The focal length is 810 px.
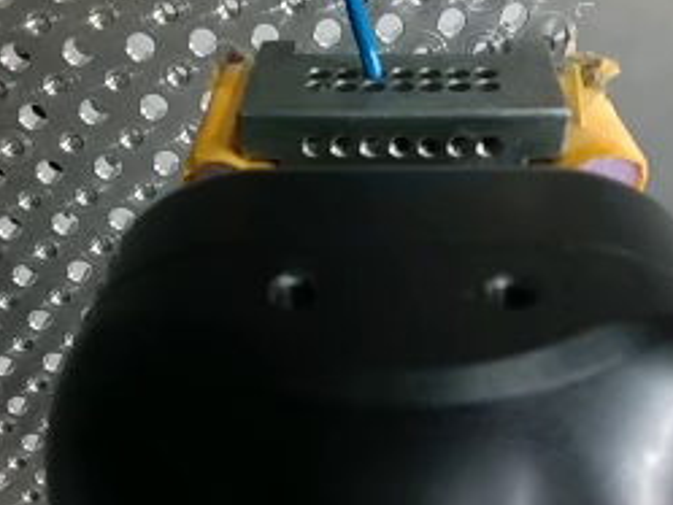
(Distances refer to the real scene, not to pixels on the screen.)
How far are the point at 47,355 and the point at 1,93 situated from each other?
0.313ft

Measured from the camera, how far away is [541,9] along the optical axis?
0.834ft

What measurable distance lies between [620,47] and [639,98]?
0.061 feet

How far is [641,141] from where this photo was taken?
271 mm

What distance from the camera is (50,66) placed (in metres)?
0.260

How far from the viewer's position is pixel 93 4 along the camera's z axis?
0.253 m

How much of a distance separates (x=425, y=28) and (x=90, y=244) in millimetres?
135

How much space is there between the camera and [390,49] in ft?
0.851

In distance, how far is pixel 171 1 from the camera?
25.3cm

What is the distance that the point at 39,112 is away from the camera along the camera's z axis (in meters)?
0.269

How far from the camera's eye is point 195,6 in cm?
25.3

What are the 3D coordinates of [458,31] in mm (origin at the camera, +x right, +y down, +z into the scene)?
(39, -71, 257)

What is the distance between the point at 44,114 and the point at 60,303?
2.65 inches

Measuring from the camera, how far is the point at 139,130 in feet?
0.880

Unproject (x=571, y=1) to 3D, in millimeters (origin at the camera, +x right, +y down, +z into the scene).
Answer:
(74, -79, 253)

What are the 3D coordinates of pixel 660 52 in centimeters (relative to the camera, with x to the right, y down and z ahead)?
(10.5, -6.5, 26.0)

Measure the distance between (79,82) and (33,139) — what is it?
0.082ft
